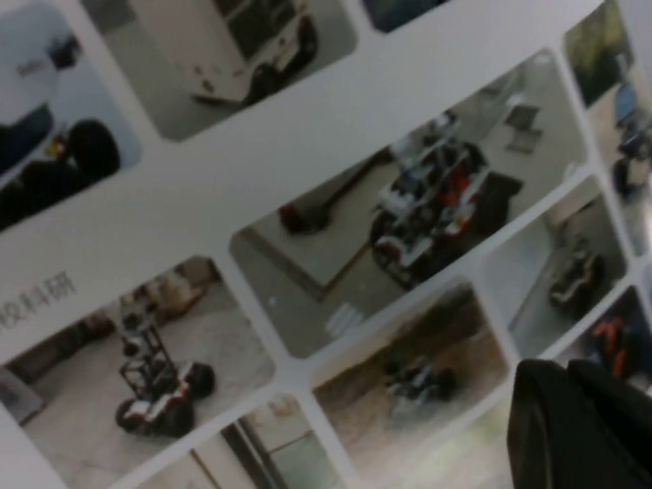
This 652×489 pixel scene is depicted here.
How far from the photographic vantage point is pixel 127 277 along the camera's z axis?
116mm

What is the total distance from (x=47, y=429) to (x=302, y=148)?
0.072 m

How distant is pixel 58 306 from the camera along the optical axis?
0.367ft

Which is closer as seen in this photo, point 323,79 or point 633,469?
point 633,469

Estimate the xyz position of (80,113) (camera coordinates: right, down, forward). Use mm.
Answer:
(-43, -25, 111)

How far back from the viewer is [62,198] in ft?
0.363

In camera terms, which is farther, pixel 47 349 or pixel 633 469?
pixel 47 349

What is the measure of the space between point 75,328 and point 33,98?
0.042 m

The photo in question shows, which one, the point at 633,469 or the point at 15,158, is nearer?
the point at 633,469

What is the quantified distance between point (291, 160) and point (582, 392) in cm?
6.9

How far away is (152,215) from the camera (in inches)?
4.61

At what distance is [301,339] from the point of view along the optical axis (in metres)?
0.131

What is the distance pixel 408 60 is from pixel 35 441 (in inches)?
4.23

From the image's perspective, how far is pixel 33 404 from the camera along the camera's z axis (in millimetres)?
111

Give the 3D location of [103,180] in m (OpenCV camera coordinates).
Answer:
(-0.040, -0.013, 0.113)

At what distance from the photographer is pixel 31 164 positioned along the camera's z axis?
108 mm

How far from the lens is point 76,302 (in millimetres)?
113

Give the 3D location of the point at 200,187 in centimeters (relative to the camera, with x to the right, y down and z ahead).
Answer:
(-2.4, -1.3, 12.0)

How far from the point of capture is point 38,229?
109 mm

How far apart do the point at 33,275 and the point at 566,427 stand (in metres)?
0.090
